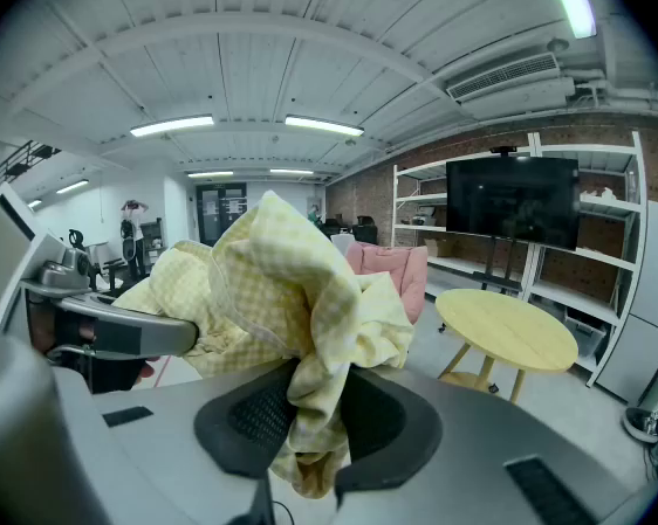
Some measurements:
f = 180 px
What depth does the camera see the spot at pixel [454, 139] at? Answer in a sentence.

The camera sees the spot at pixel [454, 139] at a depth of 84.0 in.

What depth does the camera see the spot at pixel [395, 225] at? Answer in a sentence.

The camera sees the spot at pixel [395, 225] at a depth of 108.7 in.

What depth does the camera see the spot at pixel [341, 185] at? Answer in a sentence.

The camera sees the spot at pixel [341, 185] at a depth of 223.9 in.

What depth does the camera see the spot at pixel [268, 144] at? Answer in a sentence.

The camera sees the spot at pixel [268, 144] at a depth of 139.5 in.

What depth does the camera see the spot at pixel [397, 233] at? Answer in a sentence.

The camera sees the spot at pixel [397, 233] at a depth of 138.5 in.

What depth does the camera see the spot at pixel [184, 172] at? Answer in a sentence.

The camera sees the spot at pixel [184, 172] at a depth of 157.5 in.

